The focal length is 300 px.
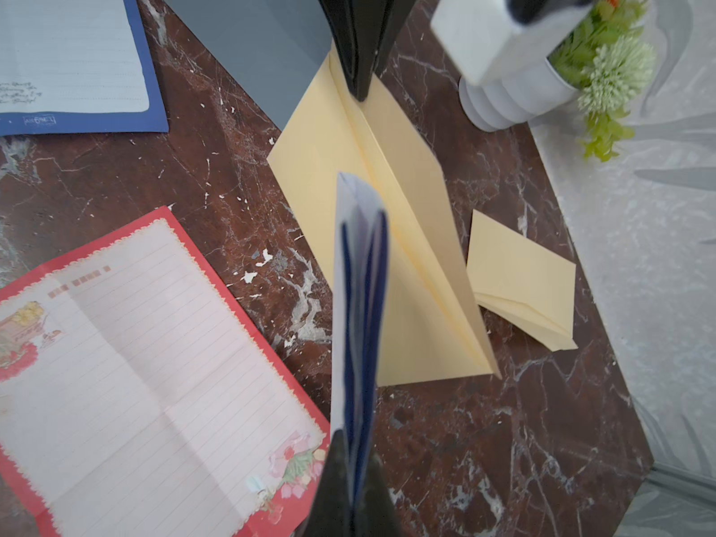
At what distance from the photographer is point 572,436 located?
1.426ft

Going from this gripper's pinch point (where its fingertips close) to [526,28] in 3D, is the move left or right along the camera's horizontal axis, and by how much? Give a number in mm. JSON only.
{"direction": "right", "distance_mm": 43}

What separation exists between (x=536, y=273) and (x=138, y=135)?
1.626ft

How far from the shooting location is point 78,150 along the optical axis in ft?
0.73

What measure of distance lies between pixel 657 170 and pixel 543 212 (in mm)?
137

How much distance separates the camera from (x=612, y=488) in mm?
460

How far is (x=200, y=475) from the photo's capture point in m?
0.22

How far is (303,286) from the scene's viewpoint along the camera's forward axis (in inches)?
11.32

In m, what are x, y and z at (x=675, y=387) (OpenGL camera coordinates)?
(0.504, -0.176, -0.491)

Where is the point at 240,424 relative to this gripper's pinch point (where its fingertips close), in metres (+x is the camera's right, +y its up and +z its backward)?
(-0.089, -0.062, -0.135)

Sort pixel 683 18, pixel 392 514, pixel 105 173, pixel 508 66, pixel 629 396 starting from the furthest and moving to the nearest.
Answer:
pixel 629 396, pixel 683 18, pixel 105 173, pixel 508 66, pixel 392 514

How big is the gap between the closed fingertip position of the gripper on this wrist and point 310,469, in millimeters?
162

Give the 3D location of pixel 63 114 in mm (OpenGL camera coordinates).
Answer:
(-217, 106, -216)

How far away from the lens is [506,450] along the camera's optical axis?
0.38 meters

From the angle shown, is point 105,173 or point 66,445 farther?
point 105,173

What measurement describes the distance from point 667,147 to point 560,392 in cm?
33.4

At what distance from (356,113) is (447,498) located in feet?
1.20

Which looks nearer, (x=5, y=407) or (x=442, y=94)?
(x=5, y=407)

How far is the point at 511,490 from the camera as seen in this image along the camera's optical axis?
370 mm

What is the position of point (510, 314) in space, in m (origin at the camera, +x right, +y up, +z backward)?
(0.200, -0.056, -0.402)

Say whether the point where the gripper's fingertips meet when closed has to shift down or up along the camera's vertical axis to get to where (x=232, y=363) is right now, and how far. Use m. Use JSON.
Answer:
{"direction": "down", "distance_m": 0.021}

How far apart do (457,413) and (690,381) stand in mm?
413

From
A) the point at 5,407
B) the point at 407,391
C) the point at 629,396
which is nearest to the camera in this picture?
the point at 5,407

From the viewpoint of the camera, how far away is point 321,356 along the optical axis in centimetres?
28.6

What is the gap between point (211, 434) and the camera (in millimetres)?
227

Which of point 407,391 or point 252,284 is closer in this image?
point 252,284

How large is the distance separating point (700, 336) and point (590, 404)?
6.89 inches
